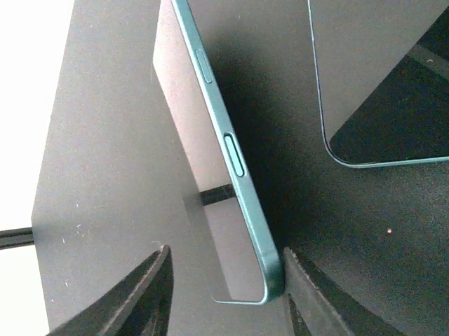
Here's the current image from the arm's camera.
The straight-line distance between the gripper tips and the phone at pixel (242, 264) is 0.8cm.
